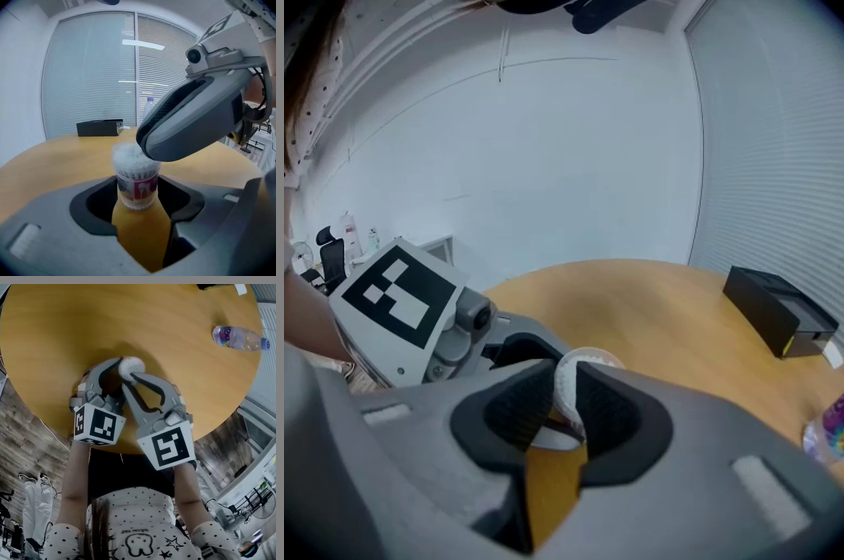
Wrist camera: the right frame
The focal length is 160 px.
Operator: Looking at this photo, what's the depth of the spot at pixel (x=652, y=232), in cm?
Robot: Estimated at 103 centimetres.
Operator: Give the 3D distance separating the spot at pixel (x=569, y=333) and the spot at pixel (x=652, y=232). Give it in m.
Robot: About 1.06 metres, straight-line.
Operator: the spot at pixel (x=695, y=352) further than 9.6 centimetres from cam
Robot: yep
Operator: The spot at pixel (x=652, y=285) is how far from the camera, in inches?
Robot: It's about 16 inches away.
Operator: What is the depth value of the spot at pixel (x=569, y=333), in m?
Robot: Around 0.26 metres.
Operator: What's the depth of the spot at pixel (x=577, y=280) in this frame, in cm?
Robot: About 41 centimetres.
